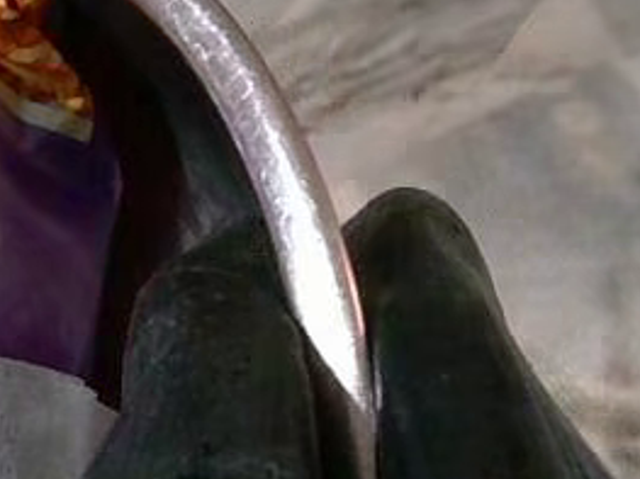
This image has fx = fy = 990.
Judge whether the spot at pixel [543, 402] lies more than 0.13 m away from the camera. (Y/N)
N
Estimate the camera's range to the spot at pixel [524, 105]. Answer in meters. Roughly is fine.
roughly 1.11 m
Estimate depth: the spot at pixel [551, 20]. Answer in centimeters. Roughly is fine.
roughly 118 cm
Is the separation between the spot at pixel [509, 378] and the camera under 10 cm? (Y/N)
Y
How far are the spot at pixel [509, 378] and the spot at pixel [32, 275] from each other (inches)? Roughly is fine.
roughly 2 in
